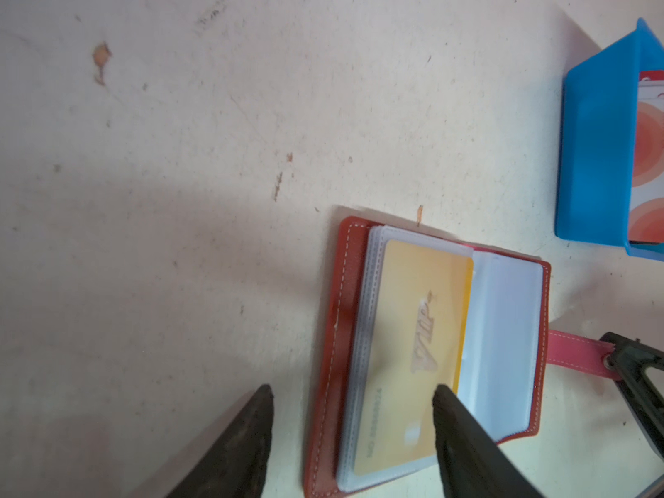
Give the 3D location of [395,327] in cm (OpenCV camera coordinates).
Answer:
(2.6, 3.0, 11.2)

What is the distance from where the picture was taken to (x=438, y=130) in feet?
0.437

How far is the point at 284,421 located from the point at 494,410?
0.112 meters

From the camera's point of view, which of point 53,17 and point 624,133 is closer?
point 53,17

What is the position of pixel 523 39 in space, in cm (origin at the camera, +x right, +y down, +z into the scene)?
(11.9, -12.2, 16.2)

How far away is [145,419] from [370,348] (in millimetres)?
74

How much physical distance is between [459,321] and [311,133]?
10.2 cm

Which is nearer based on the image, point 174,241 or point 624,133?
point 174,241

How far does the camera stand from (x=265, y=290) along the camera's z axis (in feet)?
0.337

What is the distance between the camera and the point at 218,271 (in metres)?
0.096

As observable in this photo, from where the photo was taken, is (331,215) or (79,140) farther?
(331,215)

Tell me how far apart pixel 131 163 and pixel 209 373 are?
2.56 inches

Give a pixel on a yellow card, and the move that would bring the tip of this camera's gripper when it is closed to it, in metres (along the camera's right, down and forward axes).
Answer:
[418, 327], offset (0.030, -0.018, 0.023)

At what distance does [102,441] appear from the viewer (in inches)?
3.37

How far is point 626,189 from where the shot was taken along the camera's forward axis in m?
0.143

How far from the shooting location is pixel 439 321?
122mm

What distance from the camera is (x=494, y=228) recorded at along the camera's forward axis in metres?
0.154

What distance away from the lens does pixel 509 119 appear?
15.7 centimetres
